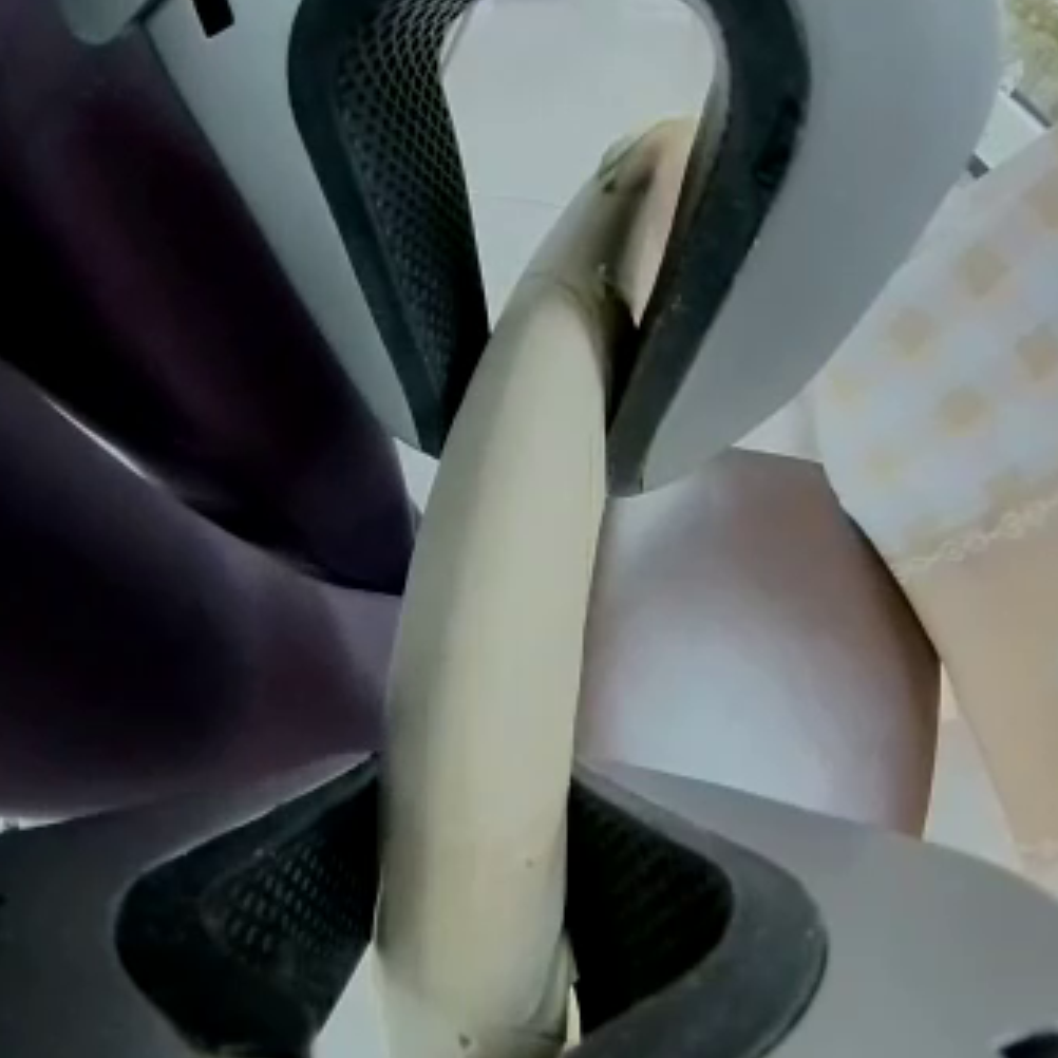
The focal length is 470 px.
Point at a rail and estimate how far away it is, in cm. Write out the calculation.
Position in the image: (498, 644)
Opposite edges: (395, 655), (580, 681)
Apparent size = √((580 − 395)² + (681 − 655)²) = 187 px
Actual size ≈ 3.2 cm
Distance = focal length × actual size / apparent size = 470 × 3.2 / 187 = 8.0 cm
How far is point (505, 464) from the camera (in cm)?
8.0
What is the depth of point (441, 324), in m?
0.09
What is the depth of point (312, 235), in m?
0.07
